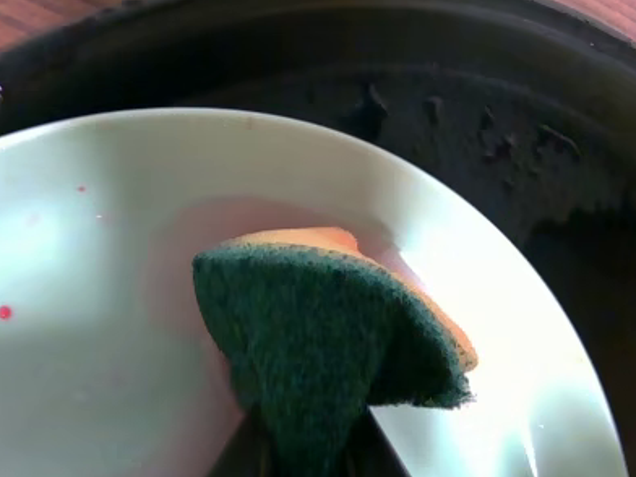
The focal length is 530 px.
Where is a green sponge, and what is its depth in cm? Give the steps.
Pixel: (338, 343)
Endpoints: (238, 398), (448, 320)
Span in pixels = √((448 − 238)² + (398 − 320)²) = 224 px
True span ≈ 3.7 cm
Depth = focal length × true span ÷ span in pixels = 530 × 3.7 ÷ 224 = 8.8 cm
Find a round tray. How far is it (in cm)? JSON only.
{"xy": [435, 62], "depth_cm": 13.9}
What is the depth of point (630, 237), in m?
0.158
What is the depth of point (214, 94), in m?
0.117
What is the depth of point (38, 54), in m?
0.104
